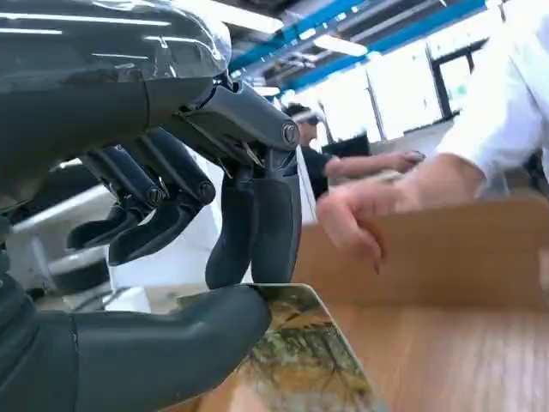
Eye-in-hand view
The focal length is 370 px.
Subtracting the depth of the spot at pixel x=525, y=354 from that of the spot at pixel x=491, y=269 gives 2.6 cm.
Subtracting the depth of the spot at pixel x=479, y=271 from that of the spot at pixel x=221, y=397 gives 3.3 cm.
Subtracting the depth of the spot at pixel x=536, y=207 from that of the spot at pixel x=383, y=308 gives 6.0 cm.
